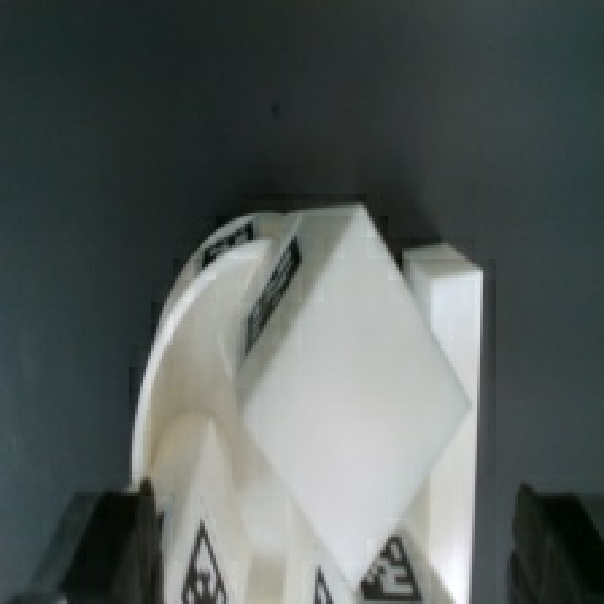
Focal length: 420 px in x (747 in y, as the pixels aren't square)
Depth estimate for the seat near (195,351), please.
approximately 6.7 inches
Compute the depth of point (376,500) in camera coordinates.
approximately 3.6 inches
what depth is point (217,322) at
approximately 6.7 inches
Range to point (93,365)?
approximately 7.0 inches
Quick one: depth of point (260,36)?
approximately 6.7 inches
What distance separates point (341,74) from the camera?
approximately 7.0 inches
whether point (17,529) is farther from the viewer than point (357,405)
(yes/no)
yes
